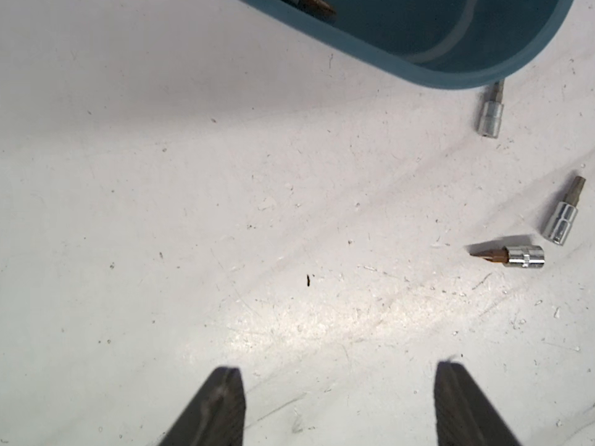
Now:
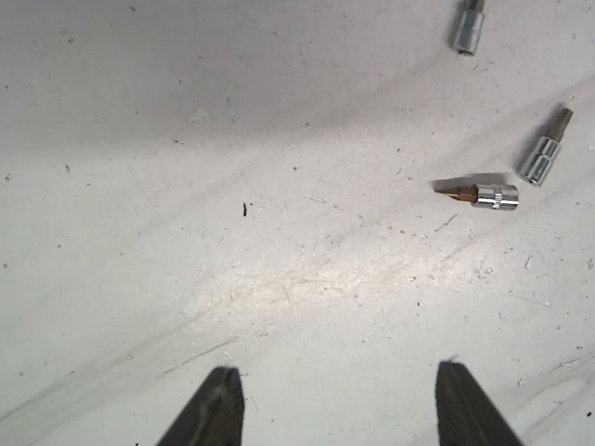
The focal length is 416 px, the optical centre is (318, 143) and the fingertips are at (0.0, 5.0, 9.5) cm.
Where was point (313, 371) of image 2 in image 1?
[371, 422]
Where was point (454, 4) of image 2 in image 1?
[477, 96]
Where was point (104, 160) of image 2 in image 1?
[190, 245]
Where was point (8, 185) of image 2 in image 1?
[112, 272]
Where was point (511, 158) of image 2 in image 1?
[534, 221]
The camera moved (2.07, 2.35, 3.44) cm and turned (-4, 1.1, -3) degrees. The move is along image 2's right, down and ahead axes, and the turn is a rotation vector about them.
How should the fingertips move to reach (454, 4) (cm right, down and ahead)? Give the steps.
Same point in image 1: (477, 96)
Lens distortion: small, but non-square pixels can throw off triangulation
Depth ≈ 18.6 cm
Right of the camera ≈ 6.1 cm
Down from the camera ≈ -5.8 cm
From the fingertips = (right, down, depth) − fingertips = (6.1, -5.8, 18.6) − (0.0, 5.0, 9.5) = (6.1, -10.8, 9.1) cm
Would the fingertips close on that exact spot? no
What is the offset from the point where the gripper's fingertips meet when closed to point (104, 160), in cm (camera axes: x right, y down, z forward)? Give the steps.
Same point in image 1: (190, 245)
Lens distortion: small
Without the rotation = (190, 245) rotated by (4, -1.1, 3) degrees = (179, 208)
Disparity in x = 179 − 104 = 75 px
Pixels from centre = 179 − 318 = -139 px
Depth = (focal length × move right − pixels from centre × move ahead) / disparity = (416 × 2.07 − (-139) × 3.44) / 75 = (861.12 − (-478.16)) / 75 = 1339.28 / 75 = 17.9 cm
Right of the camera = (x − centre x) × depth / focal length = (104 − 318) × 17.9 / 416 = -9.2 cm
Down from the camera = (y − centre y) × depth / focal length = (160 − 143) × 17.9 / 416 = 0.7 cm
From the fingertips = (right, down, depth) − fingertips = (-9.2, 0.7, 17.9) − (0.0, 5.0, 9.5) = (-9.2, -4.3, 8.4) cm
Would the fingertips close on that exact spot? no
